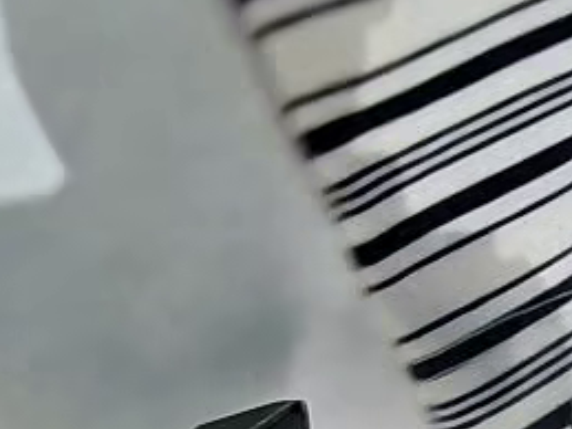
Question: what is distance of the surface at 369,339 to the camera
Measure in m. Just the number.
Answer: 0.110

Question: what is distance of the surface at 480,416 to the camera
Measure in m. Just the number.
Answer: 0.114

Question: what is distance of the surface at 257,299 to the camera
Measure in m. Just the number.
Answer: 0.108

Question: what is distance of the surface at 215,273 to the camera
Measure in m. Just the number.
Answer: 0.107

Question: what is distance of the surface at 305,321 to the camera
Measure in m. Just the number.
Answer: 0.109

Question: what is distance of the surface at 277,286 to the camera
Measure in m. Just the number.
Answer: 0.108

